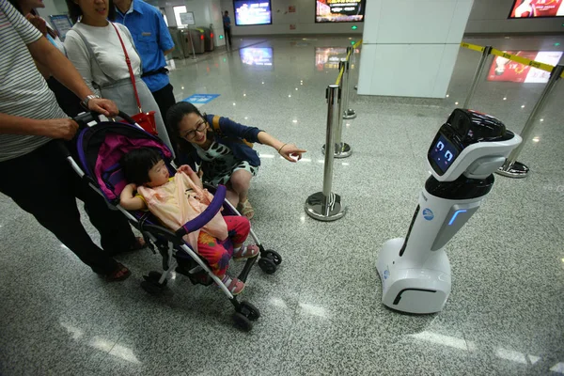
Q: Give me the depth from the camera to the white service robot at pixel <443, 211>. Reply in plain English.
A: Somewhere near 1.15 m.
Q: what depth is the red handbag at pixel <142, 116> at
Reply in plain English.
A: 1.62 m from the camera.
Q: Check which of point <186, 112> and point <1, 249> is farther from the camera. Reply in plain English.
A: I'd go with point <1, 249>.
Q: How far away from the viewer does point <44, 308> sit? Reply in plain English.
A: Depth: 1.52 m.
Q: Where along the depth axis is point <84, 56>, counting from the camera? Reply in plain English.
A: Somewhere near 1.59 m.
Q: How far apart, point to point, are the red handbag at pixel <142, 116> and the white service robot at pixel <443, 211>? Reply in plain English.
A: Roughly 1.49 m.
